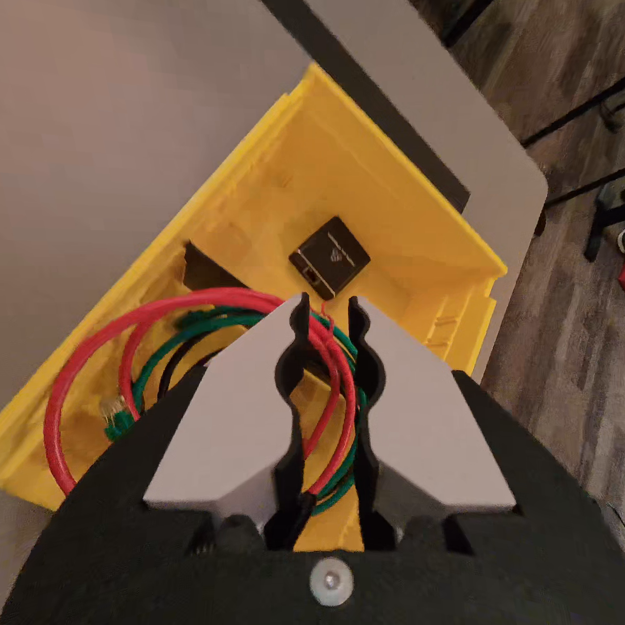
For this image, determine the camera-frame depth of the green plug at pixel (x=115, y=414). Approximately 20.8 centimetres
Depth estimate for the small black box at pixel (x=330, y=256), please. Approximately 31.7 centimetres
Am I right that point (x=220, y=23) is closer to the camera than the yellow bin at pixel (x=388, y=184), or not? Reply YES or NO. NO
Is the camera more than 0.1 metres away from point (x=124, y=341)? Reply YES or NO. YES
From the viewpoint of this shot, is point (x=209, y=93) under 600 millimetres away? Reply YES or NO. YES
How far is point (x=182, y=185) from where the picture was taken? Approximately 29.8 centimetres
